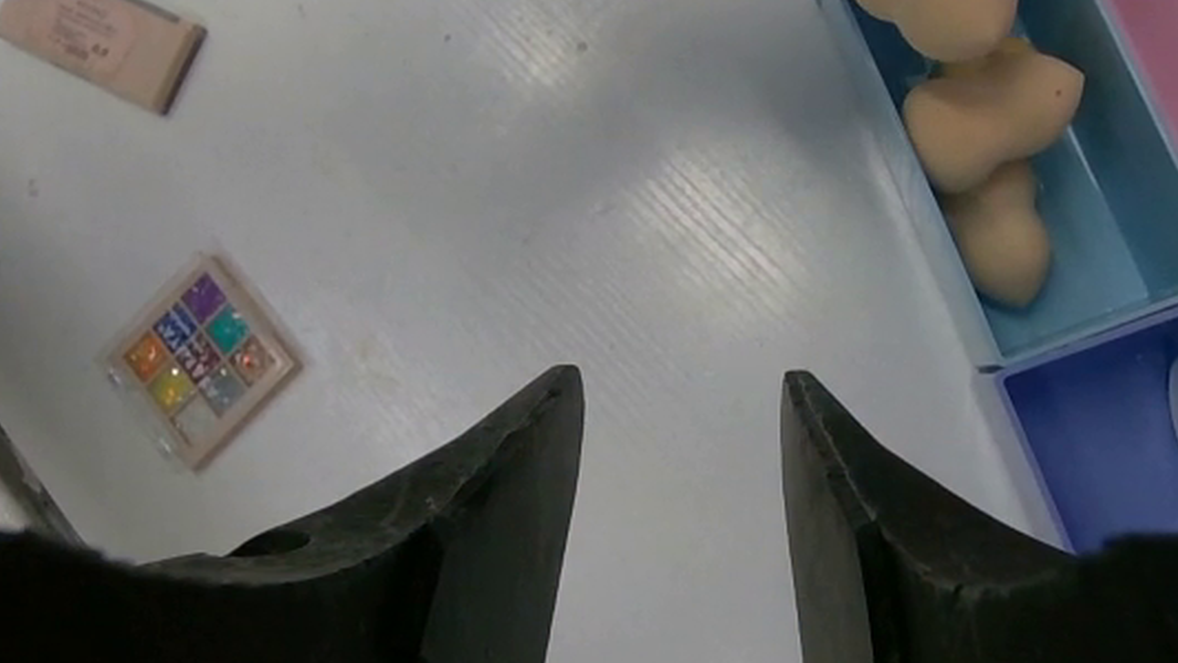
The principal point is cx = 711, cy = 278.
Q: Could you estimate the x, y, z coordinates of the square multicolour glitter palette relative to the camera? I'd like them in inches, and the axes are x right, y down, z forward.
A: (-9.1, 1.4, 15.3)
